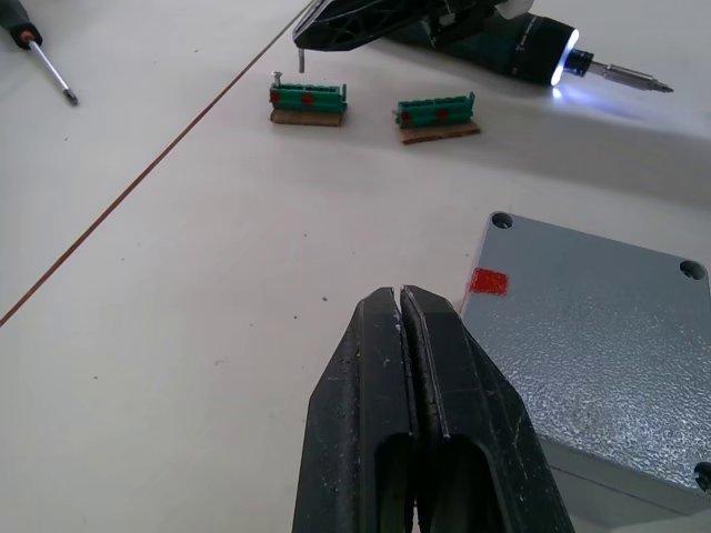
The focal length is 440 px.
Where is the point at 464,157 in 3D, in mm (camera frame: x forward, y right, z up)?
(258, 64, 64)

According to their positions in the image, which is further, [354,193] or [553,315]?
[354,193]

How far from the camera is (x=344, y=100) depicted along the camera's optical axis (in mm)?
273

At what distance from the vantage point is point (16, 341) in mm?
185

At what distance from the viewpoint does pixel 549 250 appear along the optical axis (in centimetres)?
14.5

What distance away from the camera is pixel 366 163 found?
0.25 metres

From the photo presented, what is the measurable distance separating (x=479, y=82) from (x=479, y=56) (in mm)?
18

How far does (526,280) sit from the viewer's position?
0.14 meters

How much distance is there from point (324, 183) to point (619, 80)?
21.4 centimetres

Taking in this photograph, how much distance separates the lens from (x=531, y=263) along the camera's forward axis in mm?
142

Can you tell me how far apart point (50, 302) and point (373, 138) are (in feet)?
0.63

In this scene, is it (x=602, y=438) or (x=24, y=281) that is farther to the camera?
(x=24, y=281)

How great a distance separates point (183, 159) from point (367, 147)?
10.9cm

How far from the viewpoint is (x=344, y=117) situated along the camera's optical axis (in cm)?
28.1

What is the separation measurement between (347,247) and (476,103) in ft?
0.49

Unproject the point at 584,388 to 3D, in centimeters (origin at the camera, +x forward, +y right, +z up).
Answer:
(11.5, 6.1, -3.2)

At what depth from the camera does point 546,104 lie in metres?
0.29

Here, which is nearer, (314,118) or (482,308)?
(482,308)

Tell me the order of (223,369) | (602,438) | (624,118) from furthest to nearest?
(624,118)
(223,369)
(602,438)

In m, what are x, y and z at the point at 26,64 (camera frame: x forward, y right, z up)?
(0.319, -0.244, 0.149)

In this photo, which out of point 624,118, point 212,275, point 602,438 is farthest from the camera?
point 624,118

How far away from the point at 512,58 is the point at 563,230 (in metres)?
0.19

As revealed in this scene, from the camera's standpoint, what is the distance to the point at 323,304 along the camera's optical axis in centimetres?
19.5
